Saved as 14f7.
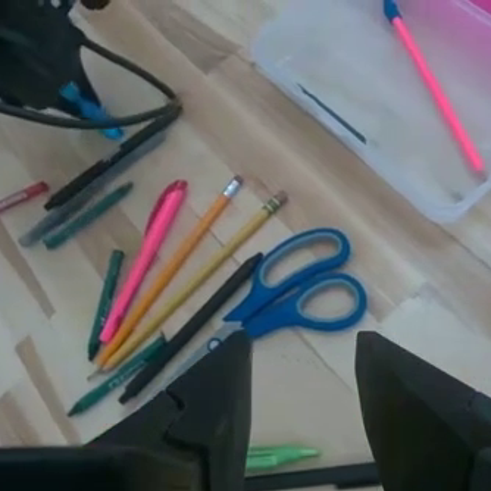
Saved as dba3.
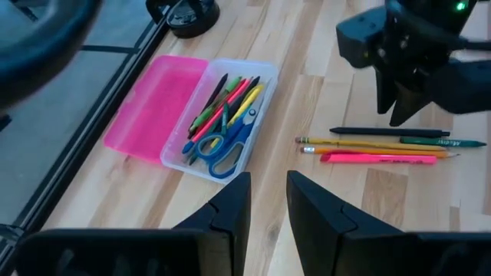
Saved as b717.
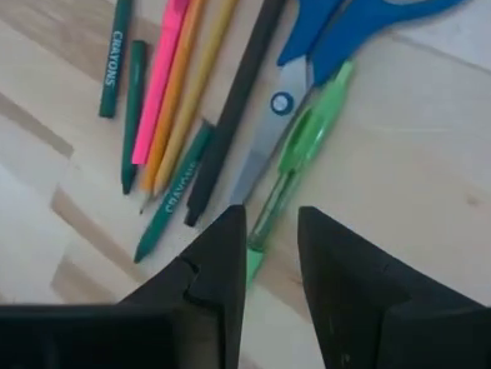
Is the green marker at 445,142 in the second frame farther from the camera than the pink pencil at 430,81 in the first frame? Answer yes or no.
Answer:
No.
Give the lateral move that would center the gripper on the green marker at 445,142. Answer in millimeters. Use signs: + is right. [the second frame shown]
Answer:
239
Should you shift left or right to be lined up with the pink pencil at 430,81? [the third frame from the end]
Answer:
right
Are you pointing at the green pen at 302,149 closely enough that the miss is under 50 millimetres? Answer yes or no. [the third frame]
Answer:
Yes.
